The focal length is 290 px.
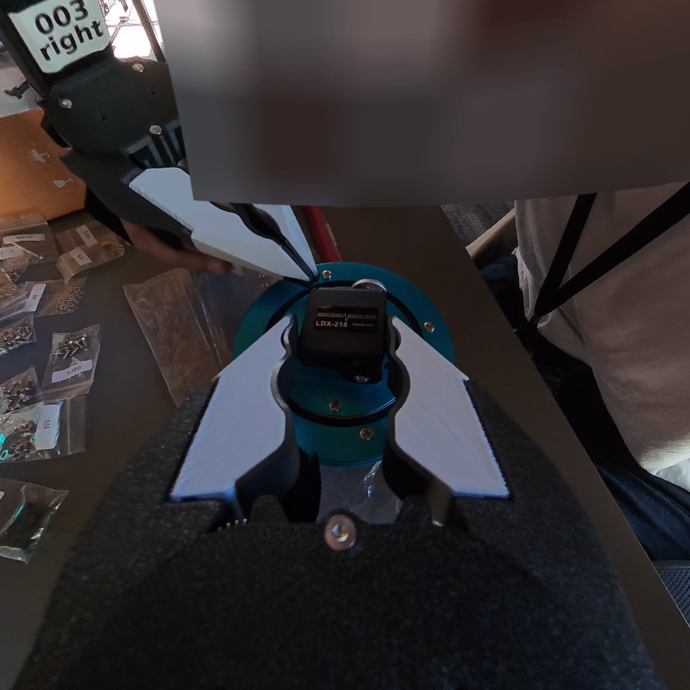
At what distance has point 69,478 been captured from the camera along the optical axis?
194 mm

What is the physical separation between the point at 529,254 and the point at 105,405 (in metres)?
0.449

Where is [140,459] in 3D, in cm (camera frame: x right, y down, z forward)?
(-4.8, 2.7, 6.8)

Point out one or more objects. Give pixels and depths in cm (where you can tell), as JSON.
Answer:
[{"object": "clear plastic sheet", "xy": [179, 317]}, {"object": "black servo", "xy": [343, 332], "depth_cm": 13.4}, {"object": "cardboard box", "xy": [30, 168], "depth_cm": 27.1}]

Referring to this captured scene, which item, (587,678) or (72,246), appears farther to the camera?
(72,246)

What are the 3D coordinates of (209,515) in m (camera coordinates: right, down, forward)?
(-0.027, 0.034, 0.058)

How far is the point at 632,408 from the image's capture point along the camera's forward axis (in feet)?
0.906

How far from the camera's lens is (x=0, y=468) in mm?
196

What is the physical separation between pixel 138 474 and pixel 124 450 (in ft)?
0.594

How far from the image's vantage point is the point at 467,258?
0.294 m

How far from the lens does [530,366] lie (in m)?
0.238

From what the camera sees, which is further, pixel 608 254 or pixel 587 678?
pixel 608 254

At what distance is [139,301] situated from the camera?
0.860 ft

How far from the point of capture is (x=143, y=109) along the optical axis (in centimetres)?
15.4

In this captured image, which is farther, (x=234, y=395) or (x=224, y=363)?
(x=224, y=363)

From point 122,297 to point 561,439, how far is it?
382 millimetres

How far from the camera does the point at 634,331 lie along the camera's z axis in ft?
0.815

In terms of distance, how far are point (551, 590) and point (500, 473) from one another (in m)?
0.021
